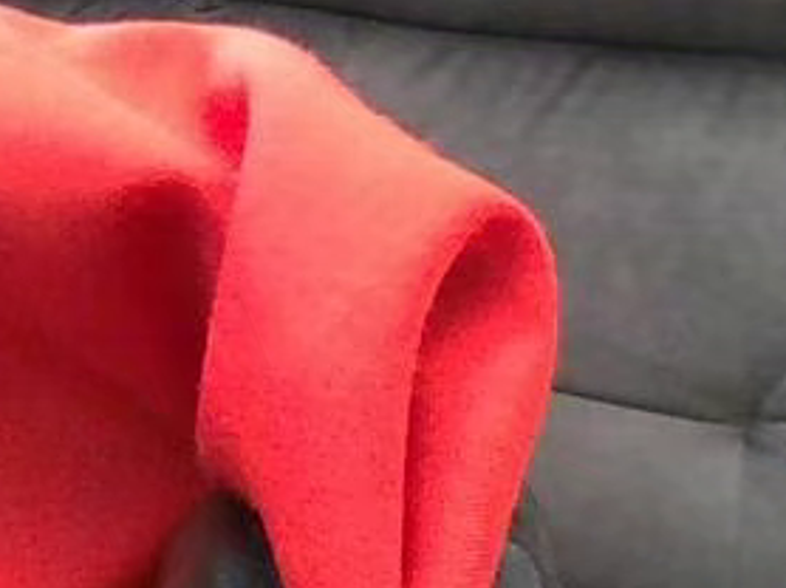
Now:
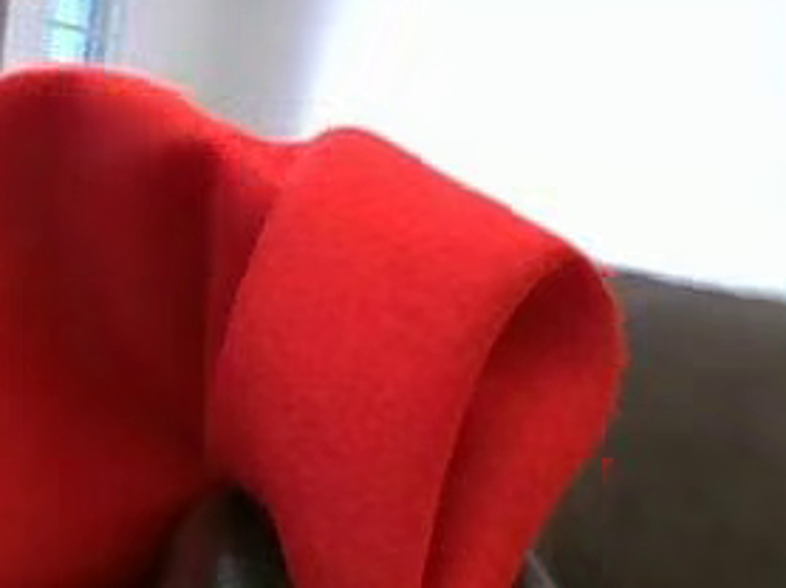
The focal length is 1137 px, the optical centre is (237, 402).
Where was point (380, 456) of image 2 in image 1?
moved
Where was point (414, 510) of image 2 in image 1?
moved
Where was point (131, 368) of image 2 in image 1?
moved
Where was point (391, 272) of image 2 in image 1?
moved
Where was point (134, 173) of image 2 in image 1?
moved
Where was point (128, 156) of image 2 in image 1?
moved
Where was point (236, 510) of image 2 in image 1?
on the gripper
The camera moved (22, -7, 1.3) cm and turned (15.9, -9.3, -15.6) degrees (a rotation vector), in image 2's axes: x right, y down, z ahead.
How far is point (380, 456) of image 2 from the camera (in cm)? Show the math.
In image 1: it moved, so can't triangulate
Depth by eye ≈ 6.5 cm
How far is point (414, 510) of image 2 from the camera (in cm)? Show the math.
In image 1: it moved, so can't triangulate
Depth by eye ≈ 6.4 cm
